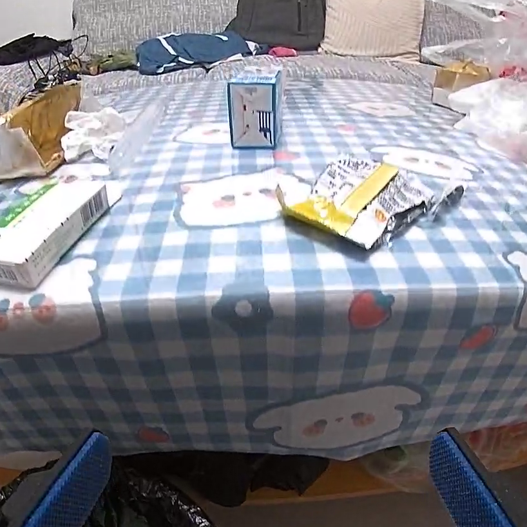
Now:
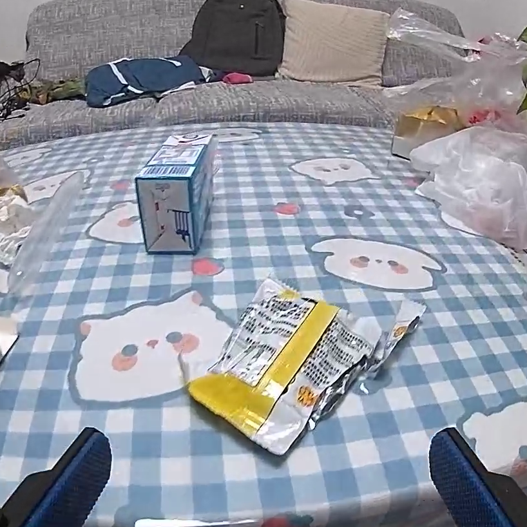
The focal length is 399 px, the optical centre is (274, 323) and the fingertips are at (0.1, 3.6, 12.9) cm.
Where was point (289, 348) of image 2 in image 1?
[364, 185]
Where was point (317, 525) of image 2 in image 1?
[398, 310]
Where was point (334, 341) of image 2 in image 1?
[398, 188]
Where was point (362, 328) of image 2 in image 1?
[419, 184]
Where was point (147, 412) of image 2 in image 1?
[248, 230]
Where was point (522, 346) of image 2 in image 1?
out of view
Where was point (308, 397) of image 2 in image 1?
[382, 216]
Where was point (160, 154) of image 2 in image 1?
[243, 74]
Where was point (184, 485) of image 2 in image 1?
[284, 270]
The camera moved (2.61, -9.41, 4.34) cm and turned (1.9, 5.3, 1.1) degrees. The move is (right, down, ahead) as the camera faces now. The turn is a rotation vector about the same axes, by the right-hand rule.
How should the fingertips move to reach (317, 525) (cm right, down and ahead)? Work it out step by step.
In image 1: (398, 310)
Lens distortion: too large to triangulate
Estimated depth ≈ 16.4 cm
Right of the camera ≈ 2.0 cm
Down from the camera ≈ 9.2 cm
Offset = (right, down, depth) − fingertips = (2.0, 9.2, 16.4) − (0.1, 3.6, 12.9) = (1.9, 5.6, 3.5) cm
If I closed now, would that point be between the fingertips? no
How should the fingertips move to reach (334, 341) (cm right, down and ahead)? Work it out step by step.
In image 1: (398, 188)
Lens distortion: too large to triangulate
Estimated depth ≈ 21.4 cm
Right of the camera = (x − centre x) × depth / focal length = (334 − 274) × 21.4 / 399 = 3.2 cm
Down from the camera = (y − centre y) × depth / focal length = (341 − 323) × 21.4 / 399 = 1.0 cm
Offset = (right, down, depth) − fingertips = (3.2, 1.0, 21.4) − (0.1, 3.6, 12.9) = (3.1, -2.6, 8.5) cm
If I closed now, would that point be between the fingertips? no
